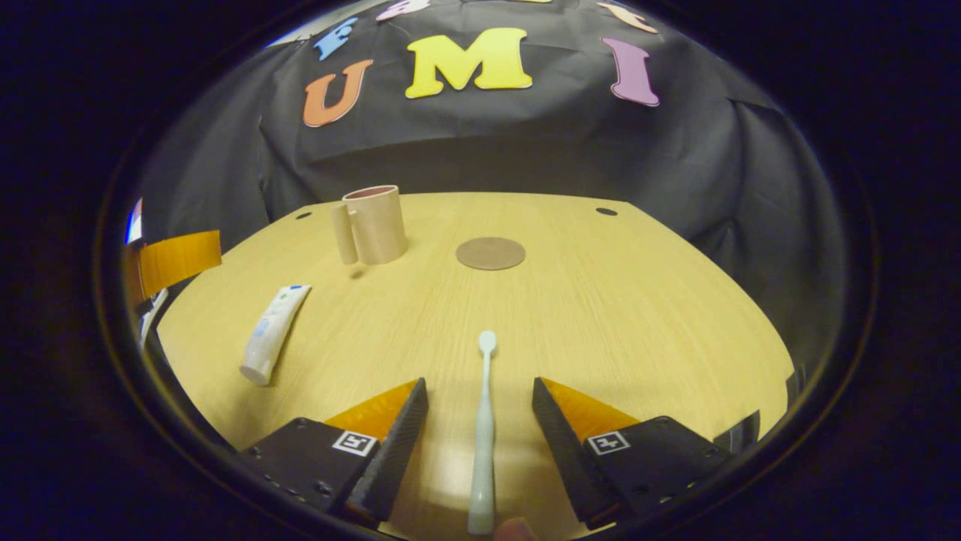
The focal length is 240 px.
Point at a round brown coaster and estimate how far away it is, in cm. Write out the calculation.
Pixel: (489, 252)
Opposite edges: (456, 253), (525, 253)
Size in pixels = 525 - 456 = 69 px
True size ~ 8.5 cm
Depth = focal length * true size / size in pixels = 240 * 8.5 / 69 = 29.6 cm
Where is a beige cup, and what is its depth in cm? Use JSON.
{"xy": [369, 220], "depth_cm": 24.2}
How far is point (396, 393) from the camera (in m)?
0.112
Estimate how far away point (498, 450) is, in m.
0.101
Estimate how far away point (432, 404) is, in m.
0.128
